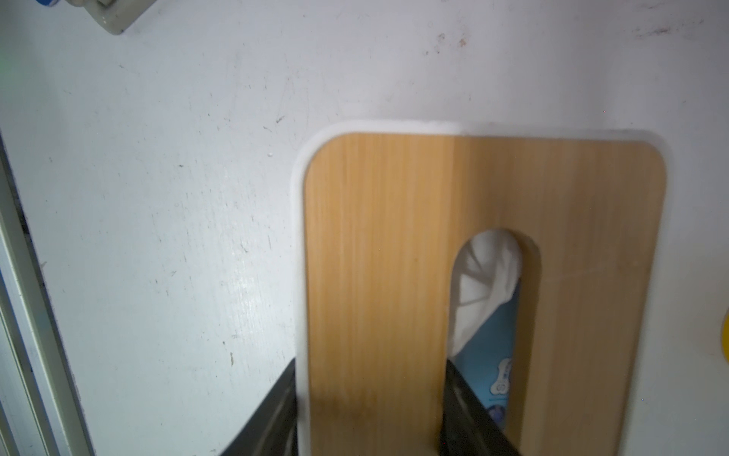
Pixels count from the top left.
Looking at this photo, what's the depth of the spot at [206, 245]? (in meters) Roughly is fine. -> Around 0.18 meters.
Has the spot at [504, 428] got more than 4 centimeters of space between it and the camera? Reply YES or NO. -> YES
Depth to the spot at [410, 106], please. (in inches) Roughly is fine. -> The spot at [410, 106] sits about 7 inches away.
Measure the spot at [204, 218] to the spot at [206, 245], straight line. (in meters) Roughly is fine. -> My estimate is 0.02 meters.
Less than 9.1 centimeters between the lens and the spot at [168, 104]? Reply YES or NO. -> NO
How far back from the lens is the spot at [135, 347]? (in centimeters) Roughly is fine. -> 19 centimeters, roughly.
